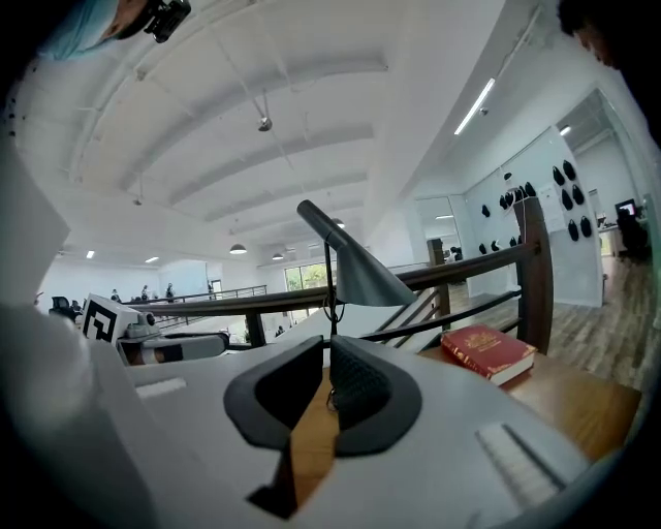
> Is pixel (225,219) located more distant from the camera compared to pixel (312,120)? Yes or no?
Yes.
> Where in the image can you see a lamp?
(364,276)
> Find the depth of pixel (429,145). Measure in cm.
In this image, the depth of pixel (429,145) is roughly 127 centimeters.
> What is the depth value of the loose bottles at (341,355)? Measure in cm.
I'd need a view that shows the loose bottles, and this one doesn't.
